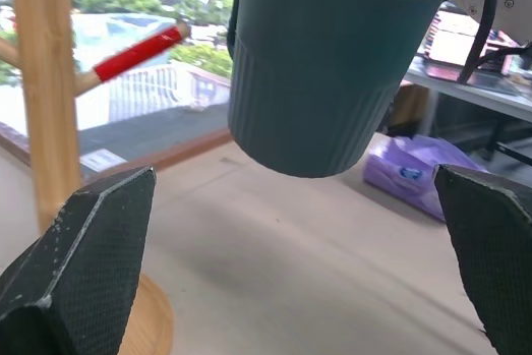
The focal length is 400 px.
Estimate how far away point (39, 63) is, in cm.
17.8
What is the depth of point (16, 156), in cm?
47.4
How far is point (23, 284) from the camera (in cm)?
5.8
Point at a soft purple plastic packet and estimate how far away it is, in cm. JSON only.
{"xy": [400, 164], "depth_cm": 49.7}
